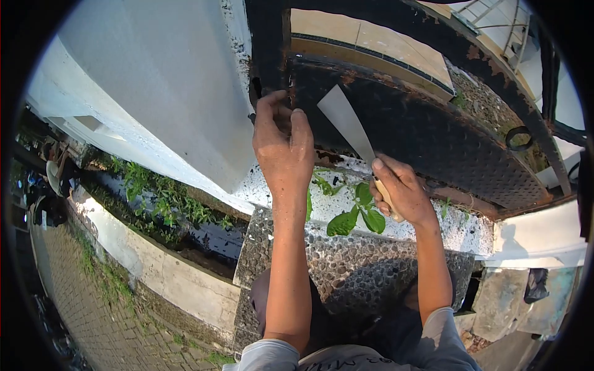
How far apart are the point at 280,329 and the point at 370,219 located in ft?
0.87

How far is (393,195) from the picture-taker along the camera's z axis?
21.3cm

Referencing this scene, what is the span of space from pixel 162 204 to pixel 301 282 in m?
1.58

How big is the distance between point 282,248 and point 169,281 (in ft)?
4.57

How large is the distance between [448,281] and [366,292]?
0.33m

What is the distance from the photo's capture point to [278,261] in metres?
0.23

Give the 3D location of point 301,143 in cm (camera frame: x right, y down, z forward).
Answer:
(-0.1, -5.0, 18.8)

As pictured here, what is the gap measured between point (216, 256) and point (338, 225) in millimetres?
1521

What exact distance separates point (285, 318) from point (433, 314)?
0.27 metres

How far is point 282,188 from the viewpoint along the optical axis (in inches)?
7.84

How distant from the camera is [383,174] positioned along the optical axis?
215 mm

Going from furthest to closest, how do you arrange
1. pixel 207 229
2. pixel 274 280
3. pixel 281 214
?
1. pixel 207 229
2. pixel 274 280
3. pixel 281 214

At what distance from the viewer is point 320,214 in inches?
18.38

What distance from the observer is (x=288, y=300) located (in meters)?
0.23

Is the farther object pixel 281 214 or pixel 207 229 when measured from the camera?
pixel 207 229

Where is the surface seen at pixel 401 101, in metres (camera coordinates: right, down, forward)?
(0.128, -0.118, 0.200)

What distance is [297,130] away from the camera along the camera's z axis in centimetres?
18.8

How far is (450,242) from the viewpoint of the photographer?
0.46 metres

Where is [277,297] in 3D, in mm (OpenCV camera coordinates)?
(-34, 143, 233)

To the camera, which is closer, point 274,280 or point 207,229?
point 274,280

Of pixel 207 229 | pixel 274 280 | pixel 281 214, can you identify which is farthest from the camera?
pixel 207 229

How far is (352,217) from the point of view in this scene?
37.6 cm
